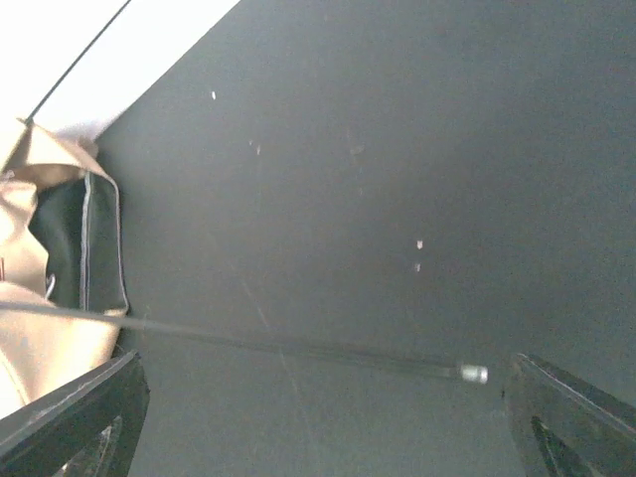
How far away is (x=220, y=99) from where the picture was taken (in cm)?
41.3

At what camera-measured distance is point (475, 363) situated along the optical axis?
0.610 ft

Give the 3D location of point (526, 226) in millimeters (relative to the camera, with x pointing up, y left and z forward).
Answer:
(7, -109, 198)

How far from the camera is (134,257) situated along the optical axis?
378 millimetres

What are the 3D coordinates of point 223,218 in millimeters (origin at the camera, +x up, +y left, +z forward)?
(18, 77, 330)

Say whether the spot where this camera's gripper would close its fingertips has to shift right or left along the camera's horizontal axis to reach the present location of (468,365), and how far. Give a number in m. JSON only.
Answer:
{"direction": "right", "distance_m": 0.072}

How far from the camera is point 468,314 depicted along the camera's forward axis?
0.644ft

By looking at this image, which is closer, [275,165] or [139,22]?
[275,165]

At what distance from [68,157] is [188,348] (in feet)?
0.897

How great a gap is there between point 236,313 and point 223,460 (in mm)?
93

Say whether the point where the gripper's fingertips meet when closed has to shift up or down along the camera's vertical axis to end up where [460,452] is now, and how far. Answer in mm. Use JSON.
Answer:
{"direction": "down", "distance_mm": 63}

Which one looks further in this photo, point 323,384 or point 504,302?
point 323,384

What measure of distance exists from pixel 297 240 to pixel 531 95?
17.1 cm

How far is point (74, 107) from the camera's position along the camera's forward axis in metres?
0.522

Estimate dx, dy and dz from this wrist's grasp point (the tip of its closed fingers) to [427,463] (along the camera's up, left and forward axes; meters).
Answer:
(-0.071, -0.050, 0.084)

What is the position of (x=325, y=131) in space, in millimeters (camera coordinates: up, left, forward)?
(85, -9, 306)

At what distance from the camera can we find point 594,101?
20.5cm

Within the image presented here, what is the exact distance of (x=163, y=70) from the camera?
1.720 ft

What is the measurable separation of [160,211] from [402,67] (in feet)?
0.853

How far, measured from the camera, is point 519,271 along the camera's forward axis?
192 millimetres

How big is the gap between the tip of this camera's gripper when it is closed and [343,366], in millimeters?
132

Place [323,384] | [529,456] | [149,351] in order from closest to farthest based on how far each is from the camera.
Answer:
[529,456] < [323,384] < [149,351]

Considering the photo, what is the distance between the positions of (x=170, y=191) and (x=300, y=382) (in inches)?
9.80

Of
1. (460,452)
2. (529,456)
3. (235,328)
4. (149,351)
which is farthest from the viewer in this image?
(149,351)

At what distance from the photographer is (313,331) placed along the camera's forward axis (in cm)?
24.0

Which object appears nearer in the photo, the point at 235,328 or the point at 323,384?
the point at 323,384

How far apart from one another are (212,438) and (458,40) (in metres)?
0.317
